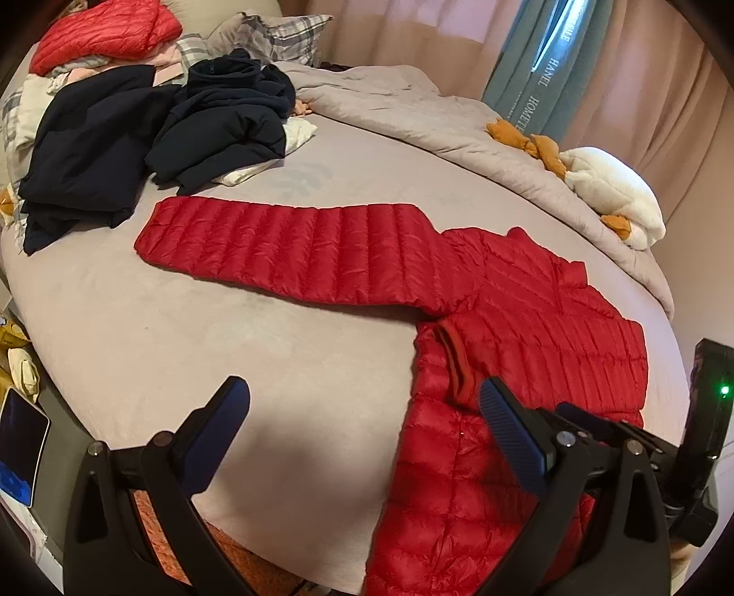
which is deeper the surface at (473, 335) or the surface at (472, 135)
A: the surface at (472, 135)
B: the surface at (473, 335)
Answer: A
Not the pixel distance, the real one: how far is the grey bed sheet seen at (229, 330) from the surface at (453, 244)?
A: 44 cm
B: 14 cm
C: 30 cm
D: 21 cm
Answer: C
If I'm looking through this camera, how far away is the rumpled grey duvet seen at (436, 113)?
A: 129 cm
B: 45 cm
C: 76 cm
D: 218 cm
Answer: C
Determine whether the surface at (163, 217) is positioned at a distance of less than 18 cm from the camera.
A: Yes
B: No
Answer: B
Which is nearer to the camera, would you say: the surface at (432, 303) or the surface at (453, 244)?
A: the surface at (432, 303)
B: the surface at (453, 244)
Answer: A
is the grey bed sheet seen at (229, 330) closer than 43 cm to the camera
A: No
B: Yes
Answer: B
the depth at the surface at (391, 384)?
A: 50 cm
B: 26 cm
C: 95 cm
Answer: B
